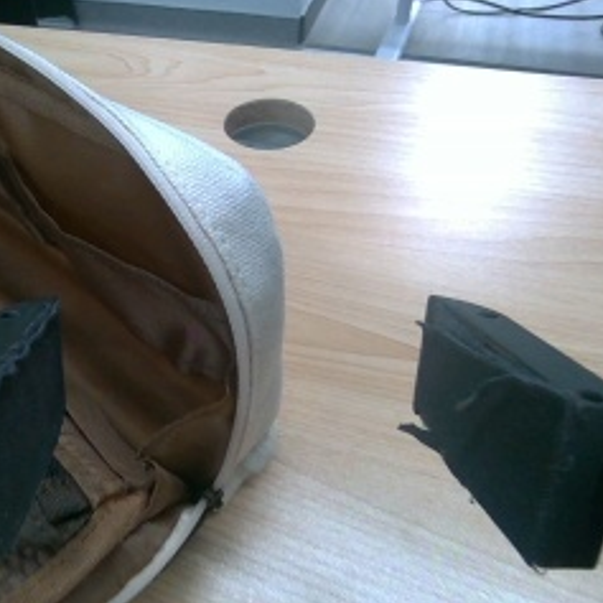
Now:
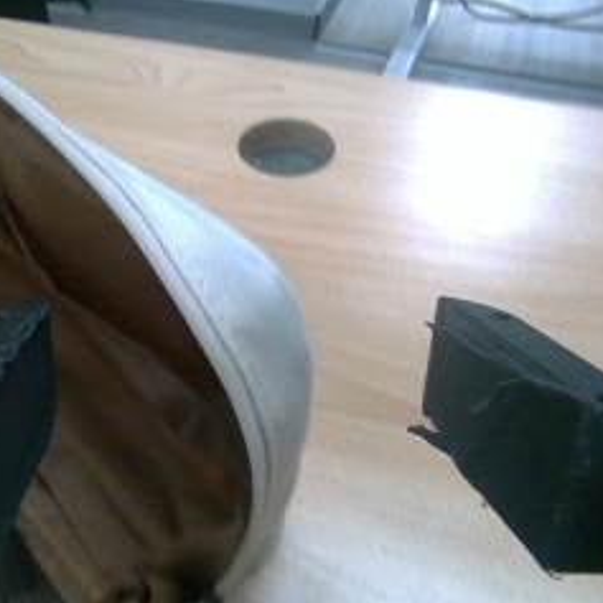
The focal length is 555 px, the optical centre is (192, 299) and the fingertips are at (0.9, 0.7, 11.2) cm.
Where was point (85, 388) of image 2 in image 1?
[92, 343]
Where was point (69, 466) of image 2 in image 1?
[80, 399]
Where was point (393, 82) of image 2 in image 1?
[373, 61]
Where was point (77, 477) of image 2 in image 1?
[87, 406]
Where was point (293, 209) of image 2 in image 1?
[278, 178]
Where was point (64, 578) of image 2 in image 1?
[80, 472]
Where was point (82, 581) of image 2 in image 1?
[96, 475]
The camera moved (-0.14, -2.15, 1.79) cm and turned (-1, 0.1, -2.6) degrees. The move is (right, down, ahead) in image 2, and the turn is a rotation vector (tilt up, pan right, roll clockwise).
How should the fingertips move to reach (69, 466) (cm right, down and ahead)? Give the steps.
Same point in image 1: (80, 399)
Lens distortion: small
Without the rotation = (80, 399) rotated by (1, -0.1, 2.6) degrees = (75, 384)
Parallax in y = 384 − 466 = -82 px
Pixels from centre = 384 − 299 = 85 px
Depth = (focal length × move down − pixels from centre × move ahead) ÷ parallax = (555 × (-2.15) − 85 × 1.79) ÷ (-82) = (-1193.25 − 152.15) ÷ (-82) = -1345.4 ÷ (-82) = 16.4 cm
Right of the camera = (x − centre x) × depth ÷ focal length = (69 − 192) × 16.4 ÷ 555 = -3.6 cm
Down from the camera = (y − centre y) × depth ÷ focal length = (466 − 299) × 16.4 ÷ 555 = 4.9 cm
Offset = (right, down, depth) − fingertips = (-3.6, 4.9, 16.4) − (0.9, 0.7, 11.2) = (-4.5, 4.2, 5.2) cm
Would closing now pinch that exact spot? no
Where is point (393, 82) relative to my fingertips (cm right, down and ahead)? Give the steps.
Same point in image 1: (373, 61)
Lens distortion: small
Without the rotation = (373, 61) rotated by (1, -0.1, 2.6) degrees = (384, 58)
Parallax in y = 58 − 82 = -24 px
Pixels from centre = 58 − 299 = -241 px
Depth = (focal length × move down − pixels from centre × move ahead) ÷ parallax = (555 × (-2.15) − (-241) × 1.79) ÷ (-24) = (-1193.25 − (-431.39)) ÷ (-24) = -761.86 ÷ (-24) = 31.7 cm
Right of the camera = (x − centre x) × depth ÷ focal length = (393 − 192) × 31.7 ÷ 555 = 11.5 cm
Down from the camera = (y − centre y) × depth ÷ focal length = (82 − 299) × 31.7 ÷ 555 = -12.4 cm
Offset = (right, down, depth) − fingertips = (11.5, -12.4, 31.7) − (0.9, 0.7, 11.2) = (10.6, -13.1, 20.5) cm
Would closing now pinch that exact spot? no
